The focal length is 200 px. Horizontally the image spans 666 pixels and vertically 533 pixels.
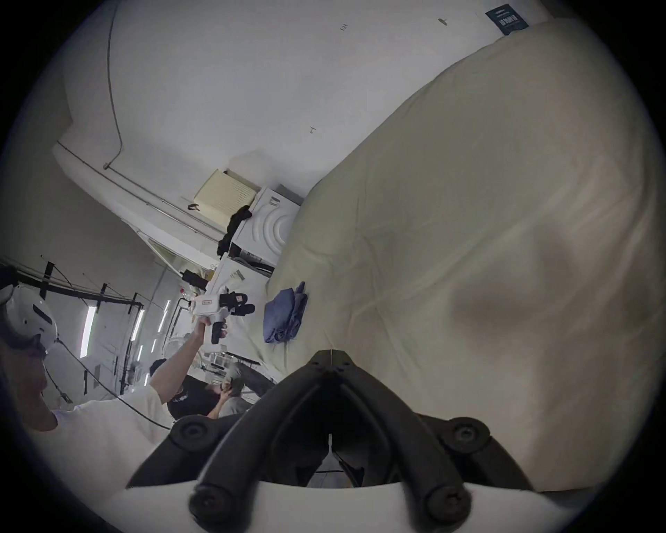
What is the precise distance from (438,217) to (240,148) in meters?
1.585

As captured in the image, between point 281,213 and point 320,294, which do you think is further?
point 281,213

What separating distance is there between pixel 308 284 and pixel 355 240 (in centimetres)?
20.9

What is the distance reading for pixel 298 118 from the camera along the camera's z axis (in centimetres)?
96.3

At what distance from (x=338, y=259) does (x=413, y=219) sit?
8.77 inches

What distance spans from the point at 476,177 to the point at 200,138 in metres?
1.901

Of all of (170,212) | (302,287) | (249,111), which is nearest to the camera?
(302,287)

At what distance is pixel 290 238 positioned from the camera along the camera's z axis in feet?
3.945

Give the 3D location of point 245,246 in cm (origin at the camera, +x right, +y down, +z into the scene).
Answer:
(-59.0, -13.7, 123.7)

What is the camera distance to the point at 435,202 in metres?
0.280

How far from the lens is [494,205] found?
0.186 metres

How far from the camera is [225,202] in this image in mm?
1416

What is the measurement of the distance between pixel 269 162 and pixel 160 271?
570.0 centimetres

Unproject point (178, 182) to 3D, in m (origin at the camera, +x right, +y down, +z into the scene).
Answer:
(-1.877, -1.031, 1.767)

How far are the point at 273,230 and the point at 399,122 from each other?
1078 millimetres

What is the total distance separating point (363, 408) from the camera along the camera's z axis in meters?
0.061

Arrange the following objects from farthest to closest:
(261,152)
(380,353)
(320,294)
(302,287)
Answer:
(261,152)
(302,287)
(320,294)
(380,353)

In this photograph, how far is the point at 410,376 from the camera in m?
0.195

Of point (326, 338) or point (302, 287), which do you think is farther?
point (302, 287)

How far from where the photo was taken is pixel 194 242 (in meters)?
1.773

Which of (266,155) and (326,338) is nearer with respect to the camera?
(326,338)

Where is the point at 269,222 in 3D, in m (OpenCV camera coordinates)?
(-0.466, -0.321, 1.368)

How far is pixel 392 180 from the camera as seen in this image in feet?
1.418
